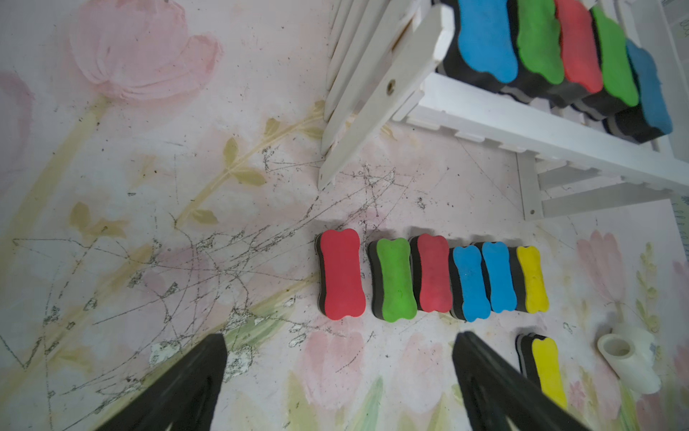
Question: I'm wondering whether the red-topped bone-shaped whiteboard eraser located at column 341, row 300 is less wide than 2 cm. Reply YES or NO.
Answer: NO.

